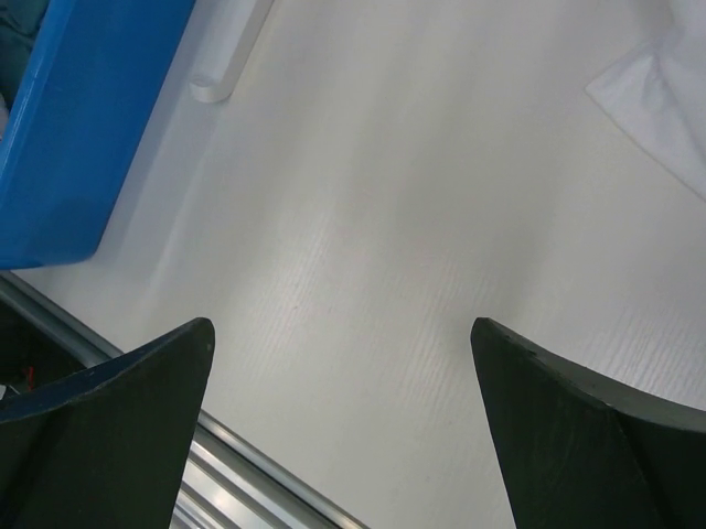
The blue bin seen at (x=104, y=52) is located 37 cm from the end effector's fingertips.
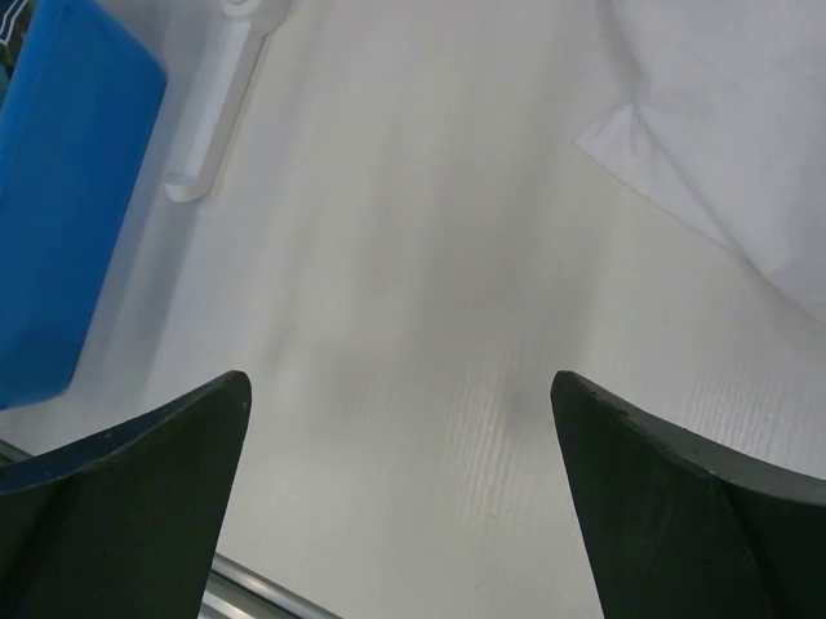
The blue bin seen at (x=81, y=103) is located 40 cm from the end effector's fingertips.
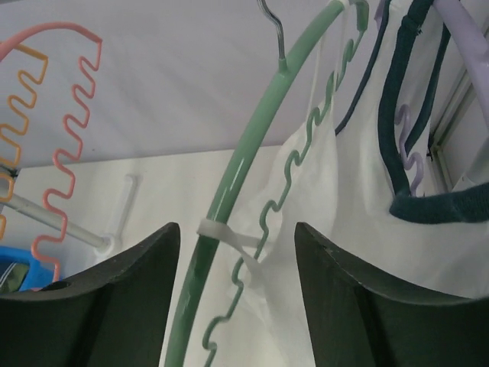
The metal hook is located 42 cm from the end effector's fingertips.
